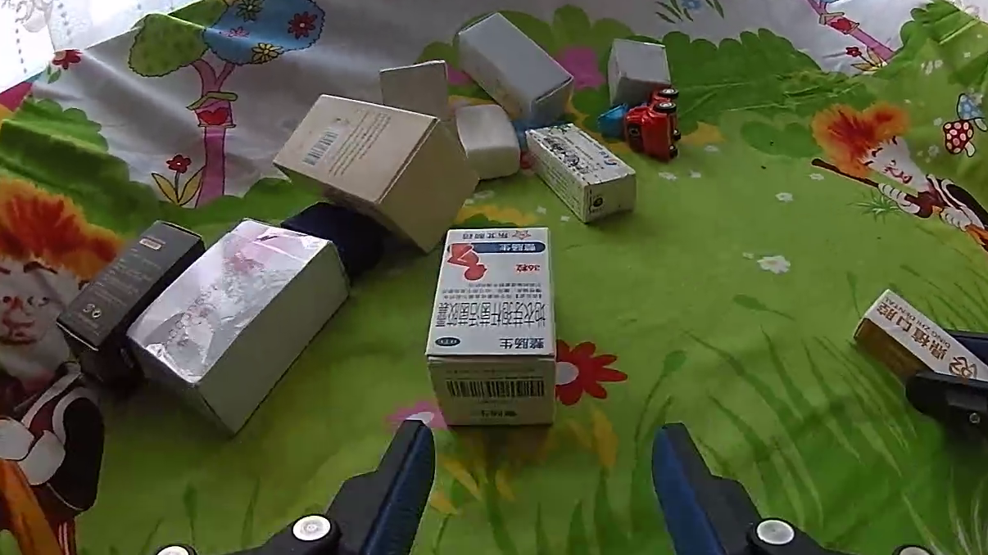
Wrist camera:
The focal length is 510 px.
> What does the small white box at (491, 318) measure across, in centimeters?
Something like 3.8 cm.
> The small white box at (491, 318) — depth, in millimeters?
Around 152 mm.
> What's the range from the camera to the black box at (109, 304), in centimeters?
About 16.7 cm from the camera.
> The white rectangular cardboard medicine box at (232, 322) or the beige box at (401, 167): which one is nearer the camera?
Closer: the white rectangular cardboard medicine box
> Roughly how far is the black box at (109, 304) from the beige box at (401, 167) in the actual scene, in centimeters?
approx 15.3 cm
